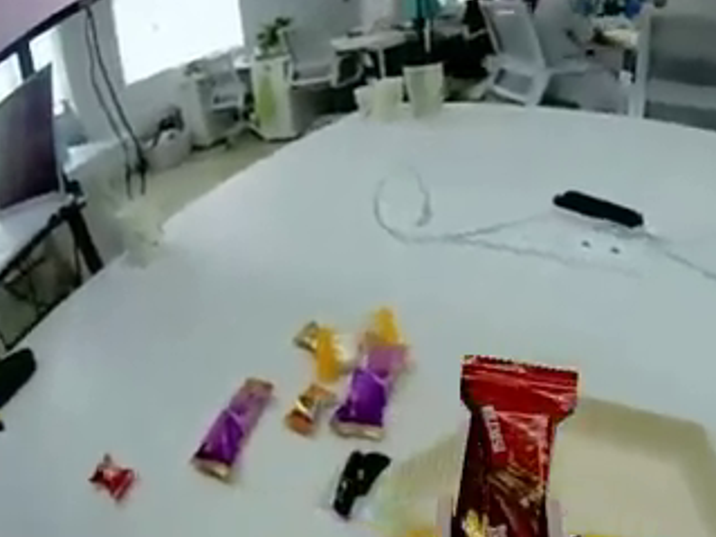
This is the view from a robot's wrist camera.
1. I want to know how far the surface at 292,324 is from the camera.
roughly 0.461m
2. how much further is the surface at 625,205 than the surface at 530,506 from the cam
roughly 0.415m
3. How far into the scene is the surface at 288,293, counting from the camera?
roughly 0.508m
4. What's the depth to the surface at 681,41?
roughly 1.261m
